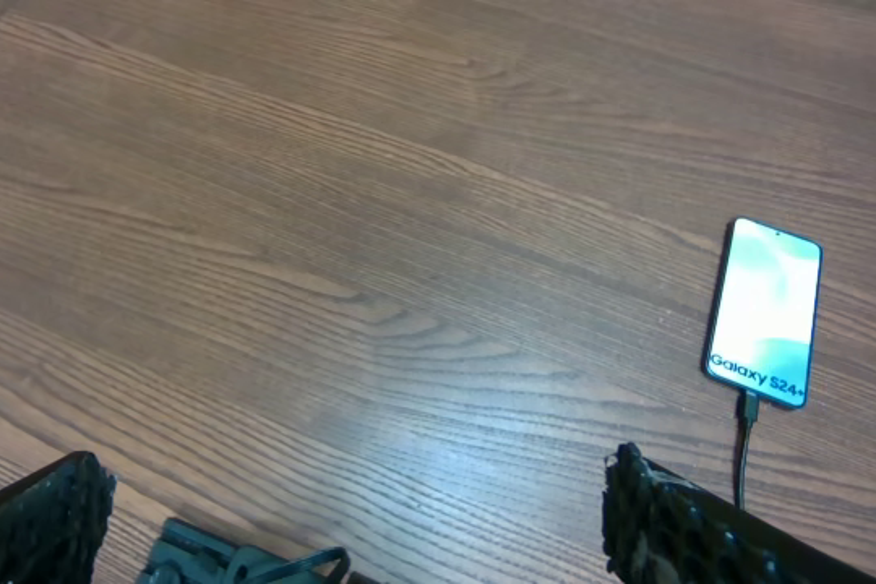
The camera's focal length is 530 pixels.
Teleop here, how wide is the phone so I can set the jaws?
Answer: 7.8 cm
How far does the phone lie from the point of view of this shot?
Answer: 43.1 cm
